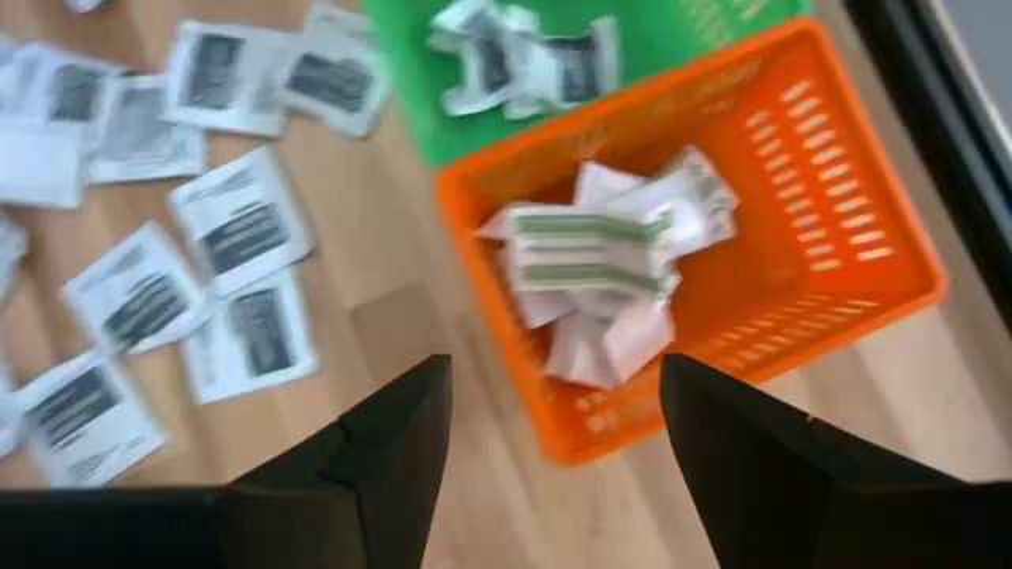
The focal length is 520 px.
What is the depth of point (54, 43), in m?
0.241
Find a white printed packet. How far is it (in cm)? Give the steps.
Location: (135, 297)
Endpoints: (90, 333), (186, 265)
Apparent size = √((186 - 90)² + (333 - 265)²) = 118 px
Actual size ≈ 5.2 cm
Distance from the camera = focal length × actual size / apparent size = 520 × 5.2 / 118 = 22.9 cm
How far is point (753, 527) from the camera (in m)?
0.073
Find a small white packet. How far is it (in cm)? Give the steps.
Location: (92, 429)
Endpoints: (50, 370), (118, 473)
Apparent size = √((118 - 50)² + (473 - 370)²) = 123 px
Actual size ≈ 5.6 cm
Distance from the camera = focal length × actual size / apparent size = 520 × 5.6 / 123 = 23.7 cm
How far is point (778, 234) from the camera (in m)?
0.233
